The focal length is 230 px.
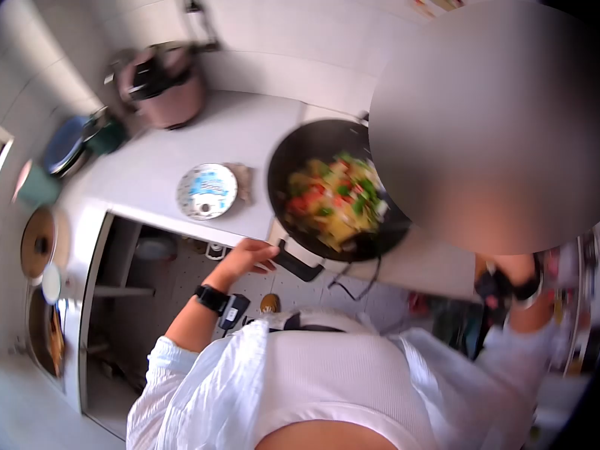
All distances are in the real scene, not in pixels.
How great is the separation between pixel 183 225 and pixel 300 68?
64.1 centimetres

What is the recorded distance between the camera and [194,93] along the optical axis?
2.022 ft

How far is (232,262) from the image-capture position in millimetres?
382

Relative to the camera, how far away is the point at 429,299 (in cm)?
121.1

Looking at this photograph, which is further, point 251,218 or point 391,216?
point 251,218

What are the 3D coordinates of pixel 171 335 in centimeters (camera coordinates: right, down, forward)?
(-21.3, 18.9, 31.3)

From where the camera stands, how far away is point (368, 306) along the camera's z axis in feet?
4.17

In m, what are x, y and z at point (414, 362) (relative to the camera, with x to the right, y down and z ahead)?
(0.146, 0.163, 0.219)

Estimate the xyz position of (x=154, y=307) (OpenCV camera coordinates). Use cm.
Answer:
(-90.4, 52.7, 117.0)

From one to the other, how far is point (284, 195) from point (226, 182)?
204 millimetres

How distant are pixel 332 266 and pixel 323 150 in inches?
30.59

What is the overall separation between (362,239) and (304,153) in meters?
0.28

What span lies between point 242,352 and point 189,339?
139mm

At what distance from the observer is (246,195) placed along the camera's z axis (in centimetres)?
65.8

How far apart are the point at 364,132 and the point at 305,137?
0.536ft

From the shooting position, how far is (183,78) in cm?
53.5

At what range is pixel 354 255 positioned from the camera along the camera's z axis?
551 millimetres

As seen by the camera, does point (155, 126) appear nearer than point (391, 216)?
No

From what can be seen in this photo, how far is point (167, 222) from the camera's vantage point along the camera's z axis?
2.128 ft

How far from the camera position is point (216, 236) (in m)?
0.67
